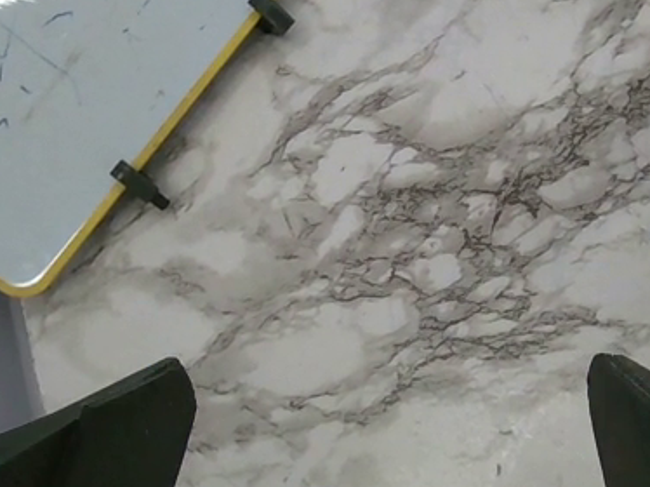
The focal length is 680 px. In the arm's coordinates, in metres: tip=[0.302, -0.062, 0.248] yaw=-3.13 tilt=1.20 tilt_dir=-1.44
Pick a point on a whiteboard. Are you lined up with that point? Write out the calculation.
Whiteboard: at (54, 6)
Going straight down, the gripper lands at: (535, 447)
Gap right in the image ≈ -0.283 m
Gap up in the image ≈ 0.283 m
Image right, in the arm's axes = (cos(yaw), sin(yaw)) = (cos(-3.13), sin(-3.13)) = (-1.000, -0.012)
Image up, in the arm's axes = (-sin(yaw), cos(yaw)) = (0.012, -1.000)
Move = gap right * image right + gap up * image up = -0.283 * (-1.000, -0.012) + 0.283 * (0.012, -1.000) = (0.286, -0.280) m
Target = tip + move = (0.302, -0.062) + (0.286, -0.280) = (0.588, -0.342) m
Distance to move = sqrt(0.286^2 + (-0.280)^2) = 0.400 m
Lined up (within 0.02 m)? 0.400 >= 0.02, so no
